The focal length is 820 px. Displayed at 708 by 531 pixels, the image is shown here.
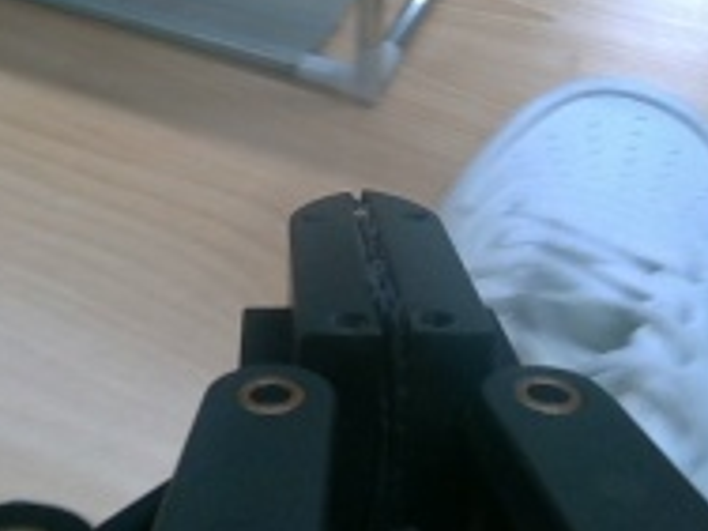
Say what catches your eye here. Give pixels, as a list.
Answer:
- sneaker [638,257]

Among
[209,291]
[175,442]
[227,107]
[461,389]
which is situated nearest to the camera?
[461,389]

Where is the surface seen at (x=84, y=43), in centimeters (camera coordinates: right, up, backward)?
(-12.0, 9.9, -35.0)

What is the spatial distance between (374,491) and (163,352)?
19.1 centimetres

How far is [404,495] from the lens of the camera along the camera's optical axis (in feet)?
0.267

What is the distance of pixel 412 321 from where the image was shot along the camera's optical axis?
82mm

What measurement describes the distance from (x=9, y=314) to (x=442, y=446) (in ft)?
0.735

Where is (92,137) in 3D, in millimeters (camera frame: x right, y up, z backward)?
(-104, 51, -316)

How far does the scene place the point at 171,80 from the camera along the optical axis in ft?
1.103

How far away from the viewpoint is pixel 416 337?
8.1 cm

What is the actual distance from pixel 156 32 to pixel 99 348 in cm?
15.6

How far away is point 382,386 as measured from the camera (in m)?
0.082

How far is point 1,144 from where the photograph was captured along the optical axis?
31.3 cm

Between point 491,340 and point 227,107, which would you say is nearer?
point 491,340

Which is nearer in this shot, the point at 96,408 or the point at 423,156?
the point at 96,408

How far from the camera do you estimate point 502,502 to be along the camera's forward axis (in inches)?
2.71

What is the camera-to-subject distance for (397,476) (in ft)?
0.267

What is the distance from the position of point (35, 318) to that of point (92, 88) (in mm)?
113
